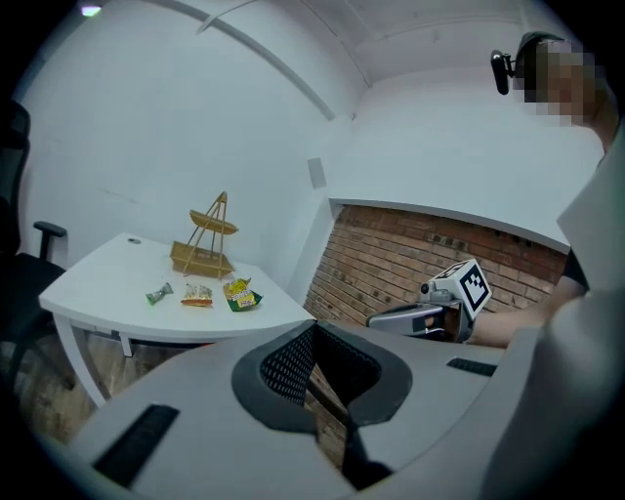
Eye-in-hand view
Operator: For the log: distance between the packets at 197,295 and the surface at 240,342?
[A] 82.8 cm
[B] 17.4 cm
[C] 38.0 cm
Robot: C
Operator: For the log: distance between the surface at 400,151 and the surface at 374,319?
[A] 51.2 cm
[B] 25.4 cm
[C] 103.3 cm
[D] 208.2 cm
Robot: C
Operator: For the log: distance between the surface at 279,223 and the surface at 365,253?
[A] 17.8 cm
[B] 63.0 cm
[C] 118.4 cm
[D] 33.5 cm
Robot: B
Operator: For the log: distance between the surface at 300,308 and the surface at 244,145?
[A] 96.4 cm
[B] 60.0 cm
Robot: A
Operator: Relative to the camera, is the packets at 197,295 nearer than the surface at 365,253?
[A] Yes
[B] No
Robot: A
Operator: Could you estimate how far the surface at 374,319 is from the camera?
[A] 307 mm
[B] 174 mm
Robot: B
